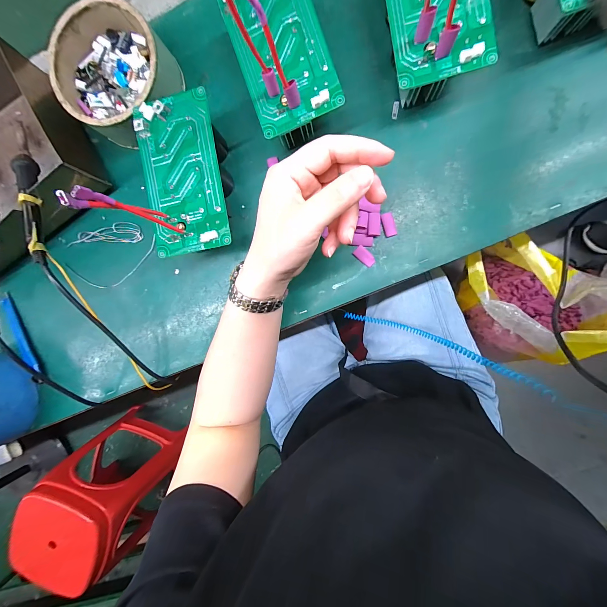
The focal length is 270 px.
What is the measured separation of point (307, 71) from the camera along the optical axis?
248 mm

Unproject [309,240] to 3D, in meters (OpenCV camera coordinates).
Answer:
(0.004, -0.043, 0.186)

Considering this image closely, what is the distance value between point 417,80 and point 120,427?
135.1 cm

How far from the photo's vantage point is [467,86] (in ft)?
0.909

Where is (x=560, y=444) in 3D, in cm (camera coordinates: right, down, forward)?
(91.4, 50.0, 96.5)

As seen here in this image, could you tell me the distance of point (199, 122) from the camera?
0.266 metres

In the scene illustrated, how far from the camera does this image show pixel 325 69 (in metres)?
0.246

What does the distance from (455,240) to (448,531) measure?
248mm

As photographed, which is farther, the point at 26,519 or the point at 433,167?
the point at 26,519

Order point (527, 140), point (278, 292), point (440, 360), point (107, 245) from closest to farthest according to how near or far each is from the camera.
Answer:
1. point (278, 292)
2. point (527, 140)
3. point (107, 245)
4. point (440, 360)

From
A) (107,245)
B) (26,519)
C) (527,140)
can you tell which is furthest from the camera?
(26,519)

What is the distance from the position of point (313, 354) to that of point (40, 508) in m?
1.011

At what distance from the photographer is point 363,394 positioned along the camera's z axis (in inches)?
15.46

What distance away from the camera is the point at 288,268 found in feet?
0.680

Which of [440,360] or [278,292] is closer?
[278,292]

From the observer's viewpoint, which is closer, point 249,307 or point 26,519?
point 249,307

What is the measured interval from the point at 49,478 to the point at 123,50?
1153 millimetres

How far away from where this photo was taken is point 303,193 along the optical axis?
199 mm

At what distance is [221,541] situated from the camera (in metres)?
0.195

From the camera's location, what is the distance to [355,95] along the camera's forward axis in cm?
29.3

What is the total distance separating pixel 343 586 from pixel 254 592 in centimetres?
5.5

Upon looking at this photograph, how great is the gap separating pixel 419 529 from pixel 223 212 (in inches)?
11.61

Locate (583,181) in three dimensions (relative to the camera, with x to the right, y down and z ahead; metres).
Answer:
(0.274, -0.119, 0.266)
